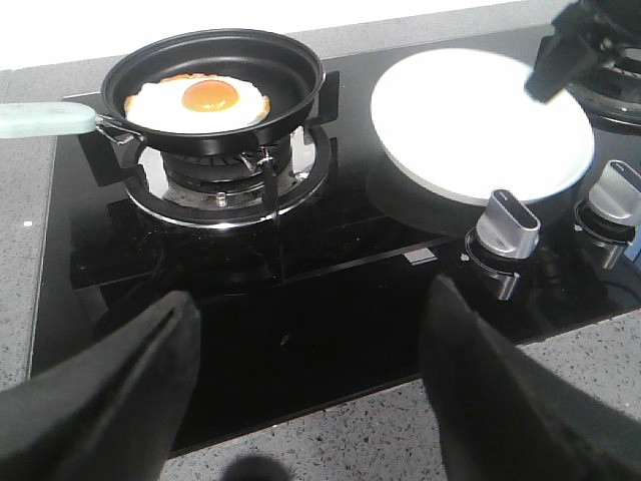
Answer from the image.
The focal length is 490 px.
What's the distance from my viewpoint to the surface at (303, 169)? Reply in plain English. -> Approximately 412 mm.
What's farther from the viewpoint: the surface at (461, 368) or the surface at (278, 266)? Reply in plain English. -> Probably the surface at (278, 266).
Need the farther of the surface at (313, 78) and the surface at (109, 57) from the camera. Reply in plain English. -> Looks like the surface at (109, 57).
